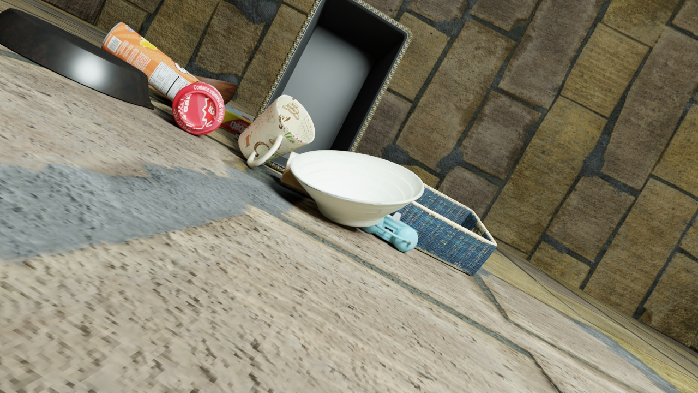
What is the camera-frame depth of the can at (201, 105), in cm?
78.6
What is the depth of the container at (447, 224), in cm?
86.2
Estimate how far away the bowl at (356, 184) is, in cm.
65.8
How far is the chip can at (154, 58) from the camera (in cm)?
92.1
